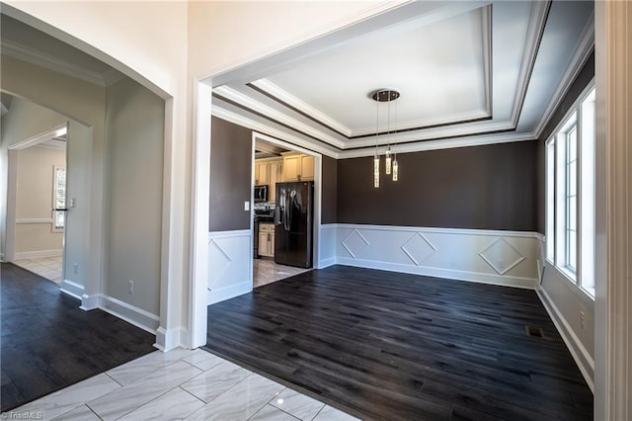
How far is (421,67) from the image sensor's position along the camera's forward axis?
9.20 feet

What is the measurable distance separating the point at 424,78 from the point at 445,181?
2416mm

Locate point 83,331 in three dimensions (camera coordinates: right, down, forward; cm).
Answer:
(-220, 115, 256)

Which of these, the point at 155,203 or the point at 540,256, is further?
the point at 540,256

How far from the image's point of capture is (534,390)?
5.96 ft

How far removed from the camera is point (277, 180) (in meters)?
6.79

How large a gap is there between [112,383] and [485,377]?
8.56 feet

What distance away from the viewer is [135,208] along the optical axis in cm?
277

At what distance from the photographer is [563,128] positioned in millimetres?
2945

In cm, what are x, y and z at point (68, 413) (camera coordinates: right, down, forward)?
(-143, 117, 156)

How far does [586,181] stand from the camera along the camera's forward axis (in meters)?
2.25

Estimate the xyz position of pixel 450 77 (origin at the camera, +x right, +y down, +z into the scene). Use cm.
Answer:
(149, -147, 299)

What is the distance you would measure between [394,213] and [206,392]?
176 inches

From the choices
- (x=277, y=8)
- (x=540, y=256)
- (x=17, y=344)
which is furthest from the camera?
(x=540, y=256)

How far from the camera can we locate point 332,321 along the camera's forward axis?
2.91m

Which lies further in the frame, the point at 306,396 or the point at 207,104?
the point at 207,104

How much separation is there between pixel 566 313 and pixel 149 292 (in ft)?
13.2

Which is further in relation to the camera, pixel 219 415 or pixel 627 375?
pixel 219 415

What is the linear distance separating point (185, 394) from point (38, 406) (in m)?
0.83

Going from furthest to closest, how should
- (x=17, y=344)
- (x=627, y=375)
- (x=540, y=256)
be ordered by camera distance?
(x=540, y=256)
(x=17, y=344)
(x=627, y=375)

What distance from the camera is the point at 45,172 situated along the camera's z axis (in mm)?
6164

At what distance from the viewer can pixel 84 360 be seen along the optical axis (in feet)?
6.86

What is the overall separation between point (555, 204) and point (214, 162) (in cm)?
429
